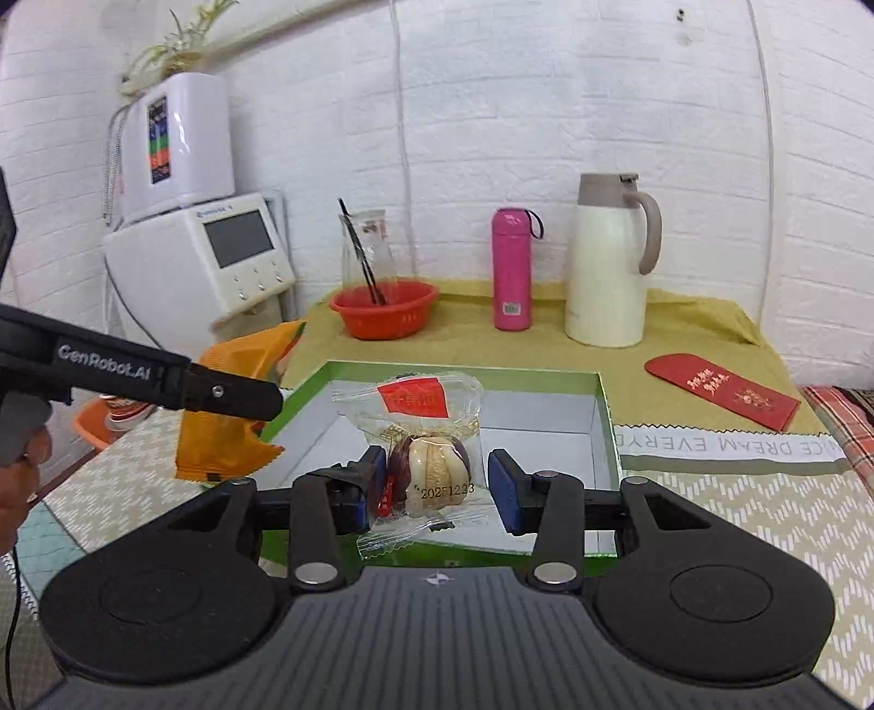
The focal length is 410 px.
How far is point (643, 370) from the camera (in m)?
0.497
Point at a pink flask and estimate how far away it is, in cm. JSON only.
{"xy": [511, 225], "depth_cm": 60.6}
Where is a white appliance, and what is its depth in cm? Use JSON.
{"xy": [617, 242], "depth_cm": 52.1}
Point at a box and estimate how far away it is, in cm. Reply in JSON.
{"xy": [550, 418], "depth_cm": 38.0}
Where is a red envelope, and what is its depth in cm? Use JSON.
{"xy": [693, 373], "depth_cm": 46.5}
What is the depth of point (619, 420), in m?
0.398
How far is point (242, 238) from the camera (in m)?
0.714
